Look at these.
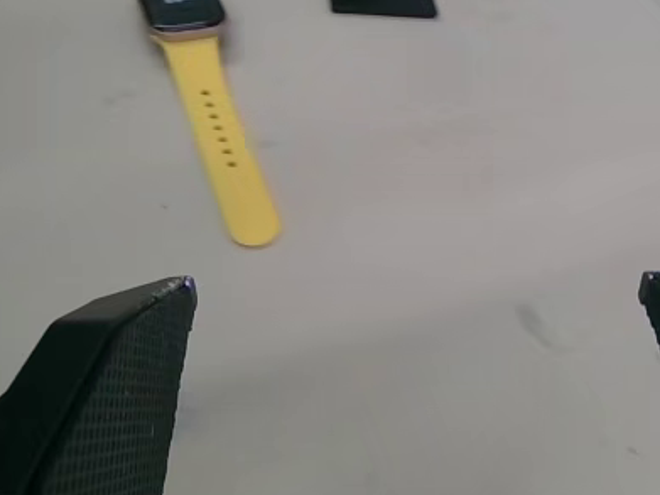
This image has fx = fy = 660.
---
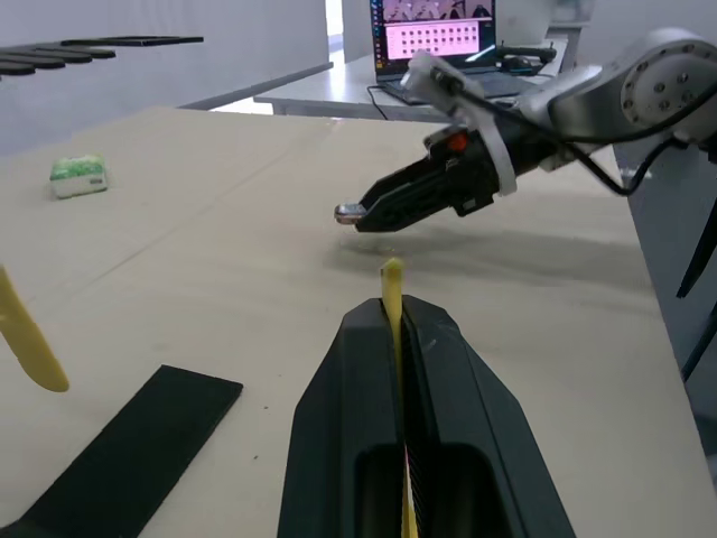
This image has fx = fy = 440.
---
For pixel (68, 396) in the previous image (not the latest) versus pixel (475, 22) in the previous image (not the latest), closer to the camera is pixel (68, 396) in the previous image (not the latest).
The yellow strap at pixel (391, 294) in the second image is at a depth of 3.6 inches.
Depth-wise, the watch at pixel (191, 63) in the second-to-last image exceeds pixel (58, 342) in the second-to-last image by 7.8 inches.
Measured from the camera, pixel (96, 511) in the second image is 7.3 inches away.
